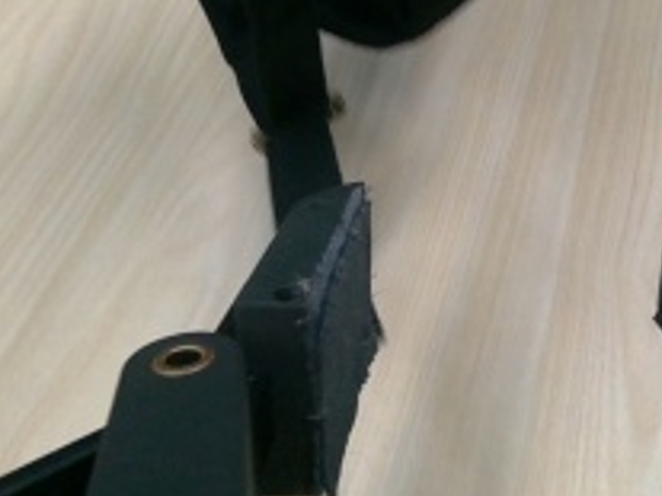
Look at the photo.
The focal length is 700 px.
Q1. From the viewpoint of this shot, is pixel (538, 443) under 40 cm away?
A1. yes

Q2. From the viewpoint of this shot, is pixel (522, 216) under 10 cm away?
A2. no

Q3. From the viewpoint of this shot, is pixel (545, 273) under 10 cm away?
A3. no

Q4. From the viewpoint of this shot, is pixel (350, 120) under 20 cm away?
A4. no

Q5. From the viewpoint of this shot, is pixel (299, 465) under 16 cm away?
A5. yes

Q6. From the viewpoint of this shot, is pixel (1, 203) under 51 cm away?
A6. yes

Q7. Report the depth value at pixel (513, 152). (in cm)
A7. 27.3 cm

